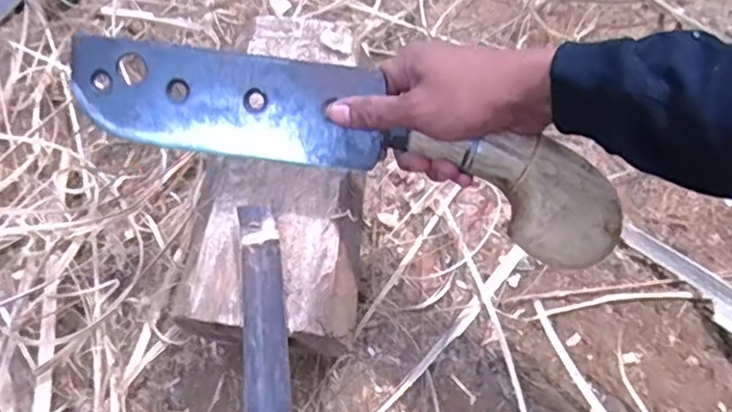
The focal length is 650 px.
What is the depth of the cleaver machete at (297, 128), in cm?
45.2
